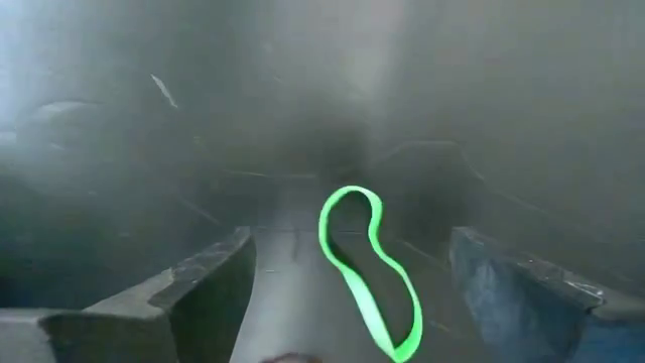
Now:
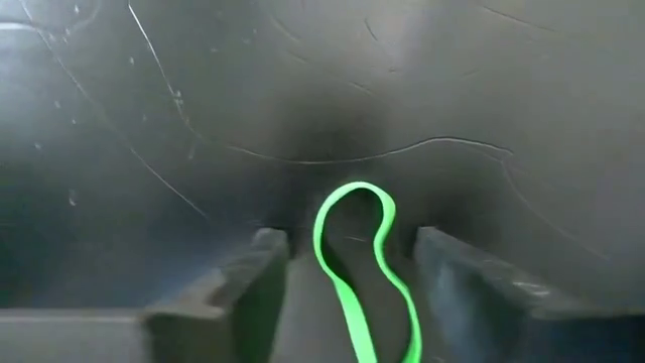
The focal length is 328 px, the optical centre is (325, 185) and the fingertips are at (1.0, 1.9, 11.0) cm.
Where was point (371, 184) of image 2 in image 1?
[360, 186]
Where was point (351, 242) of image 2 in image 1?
[350, 235]
